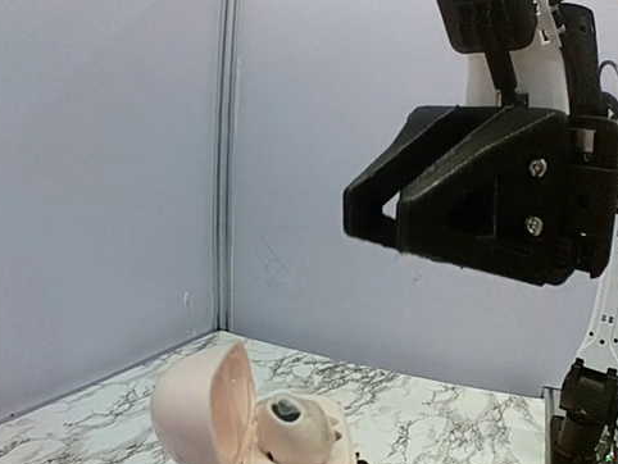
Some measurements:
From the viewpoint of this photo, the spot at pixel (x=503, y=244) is 0.145 m away.
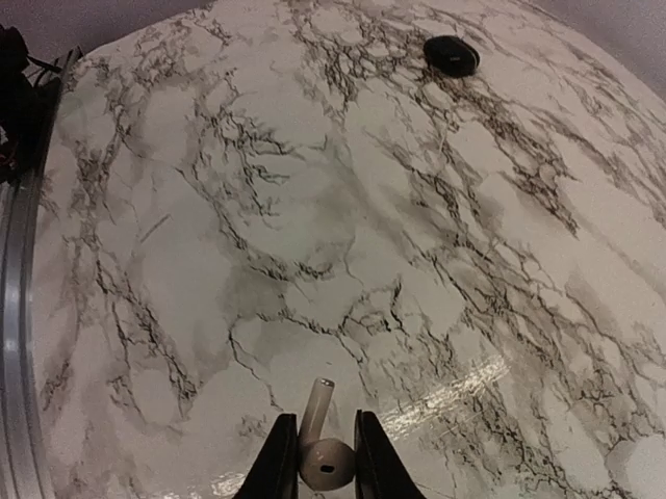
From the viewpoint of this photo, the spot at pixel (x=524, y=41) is 0.340 m away.
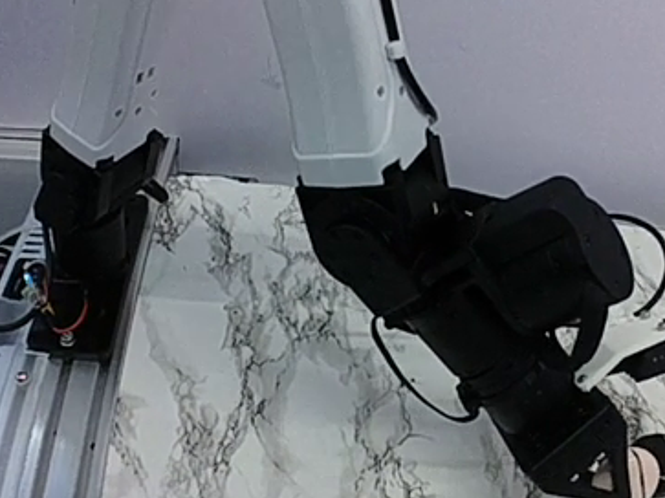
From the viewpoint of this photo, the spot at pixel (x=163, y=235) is 0.575 m away.
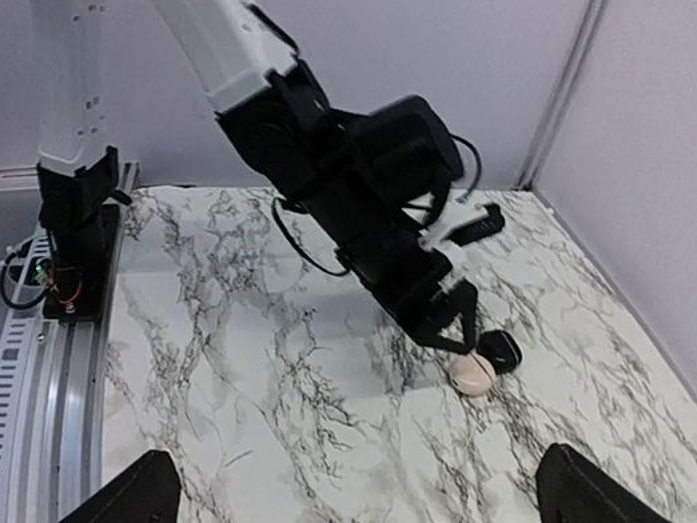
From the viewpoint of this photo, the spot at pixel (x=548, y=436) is 0.433 m away.
